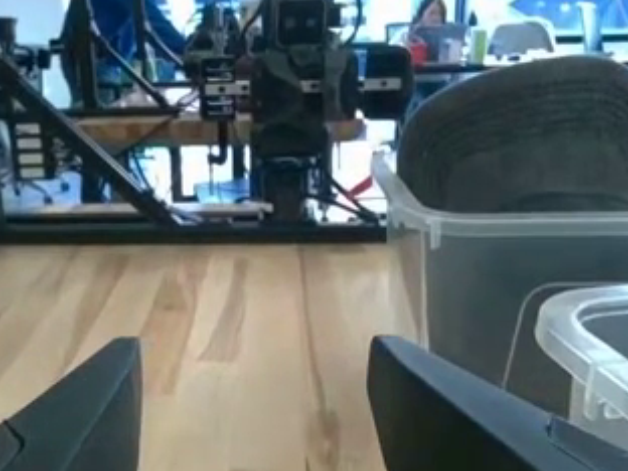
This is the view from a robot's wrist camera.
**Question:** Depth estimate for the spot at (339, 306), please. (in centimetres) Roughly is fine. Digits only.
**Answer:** 61

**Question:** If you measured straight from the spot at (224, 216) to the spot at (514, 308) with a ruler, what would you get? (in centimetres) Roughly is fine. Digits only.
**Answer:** 49

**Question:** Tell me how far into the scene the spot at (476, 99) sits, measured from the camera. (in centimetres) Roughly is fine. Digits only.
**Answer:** 40

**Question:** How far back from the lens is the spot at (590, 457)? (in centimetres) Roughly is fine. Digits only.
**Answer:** 7

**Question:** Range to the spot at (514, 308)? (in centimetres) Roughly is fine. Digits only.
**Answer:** 39

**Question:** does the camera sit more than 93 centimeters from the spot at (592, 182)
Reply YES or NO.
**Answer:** NO

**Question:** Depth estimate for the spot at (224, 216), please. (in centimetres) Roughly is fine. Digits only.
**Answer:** 82

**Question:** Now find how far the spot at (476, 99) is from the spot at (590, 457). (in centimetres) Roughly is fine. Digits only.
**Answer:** 35

